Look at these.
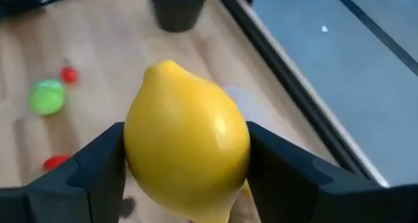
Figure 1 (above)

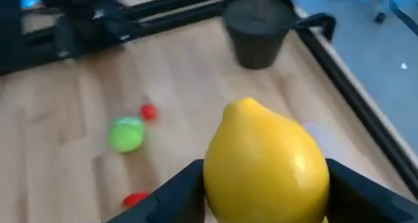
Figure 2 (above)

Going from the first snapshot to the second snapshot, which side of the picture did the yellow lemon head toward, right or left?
Right
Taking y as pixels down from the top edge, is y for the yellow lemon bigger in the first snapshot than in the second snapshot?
No
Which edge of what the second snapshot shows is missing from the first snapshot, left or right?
Left
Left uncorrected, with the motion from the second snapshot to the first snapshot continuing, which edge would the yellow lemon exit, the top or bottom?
Top
